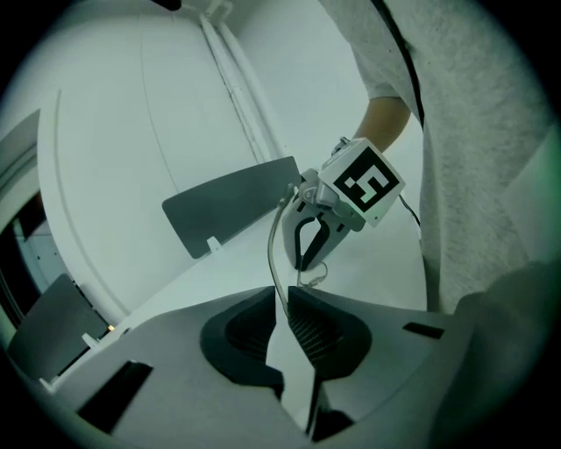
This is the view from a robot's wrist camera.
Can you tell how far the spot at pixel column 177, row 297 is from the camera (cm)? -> 28.9cm.
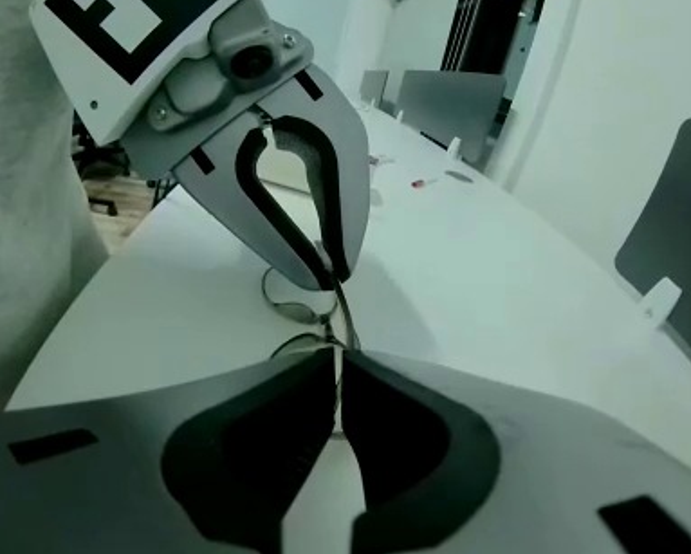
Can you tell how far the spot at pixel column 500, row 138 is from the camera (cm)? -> 62.7cm.
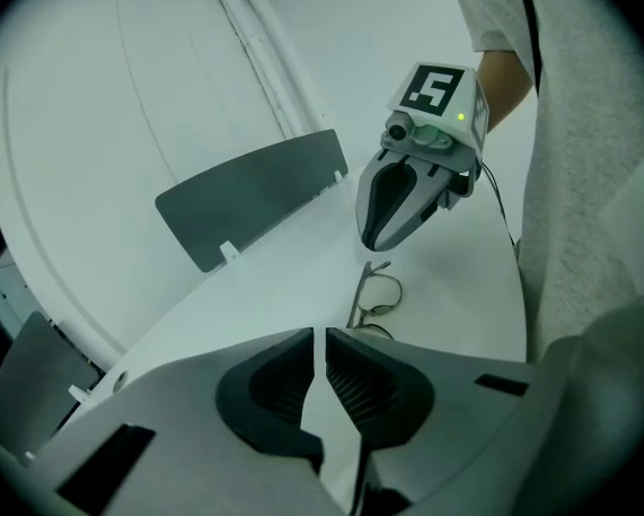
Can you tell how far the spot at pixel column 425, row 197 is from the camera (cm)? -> 13.7cm.
